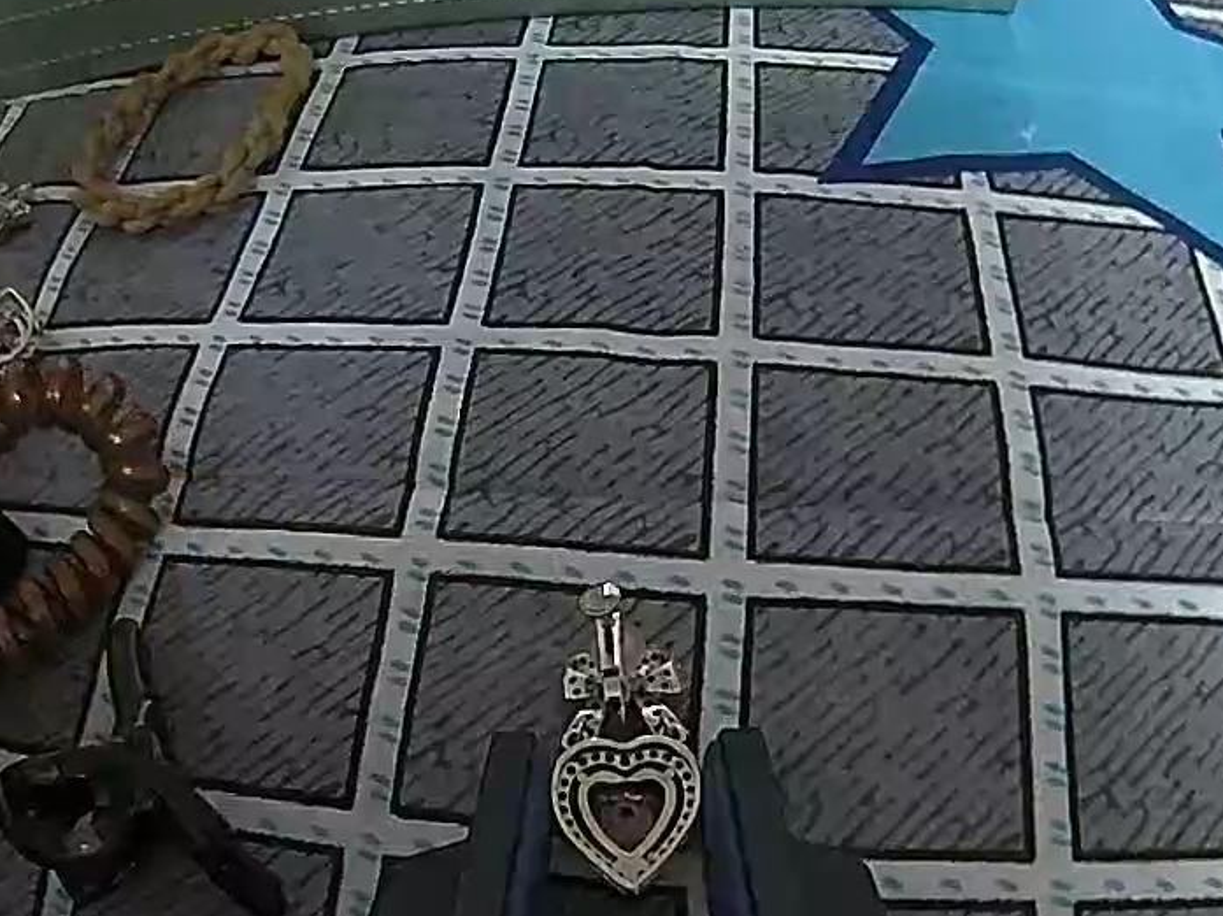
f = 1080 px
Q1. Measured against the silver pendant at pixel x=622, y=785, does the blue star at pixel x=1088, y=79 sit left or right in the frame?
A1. Right

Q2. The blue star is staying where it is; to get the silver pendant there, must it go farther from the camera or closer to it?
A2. Farther

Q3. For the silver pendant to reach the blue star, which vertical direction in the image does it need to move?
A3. Up

